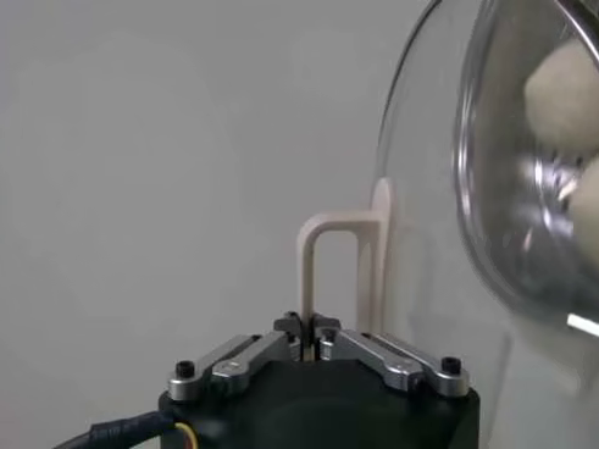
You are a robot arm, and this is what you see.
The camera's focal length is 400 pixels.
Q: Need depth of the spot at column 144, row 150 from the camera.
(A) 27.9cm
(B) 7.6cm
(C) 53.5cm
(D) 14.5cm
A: (C) 53.5cm
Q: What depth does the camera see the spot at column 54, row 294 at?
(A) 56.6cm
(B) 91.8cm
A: (A) 56.6cm
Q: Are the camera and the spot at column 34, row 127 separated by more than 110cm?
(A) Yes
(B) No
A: (B) No
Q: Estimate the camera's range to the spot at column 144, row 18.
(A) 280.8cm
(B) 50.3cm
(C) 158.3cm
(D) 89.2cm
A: (B) 50.3cm
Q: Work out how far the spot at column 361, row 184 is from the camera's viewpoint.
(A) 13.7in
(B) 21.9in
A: (B) 21.9in
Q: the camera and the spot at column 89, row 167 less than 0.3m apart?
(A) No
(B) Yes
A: (A) No
